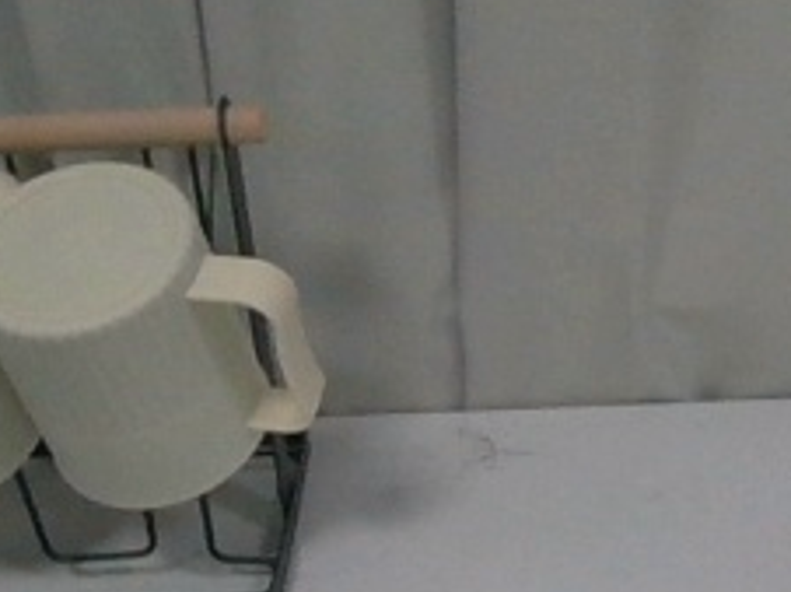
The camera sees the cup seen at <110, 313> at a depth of 41.7 centimeters.
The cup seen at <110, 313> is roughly 8.6 centimeters across.
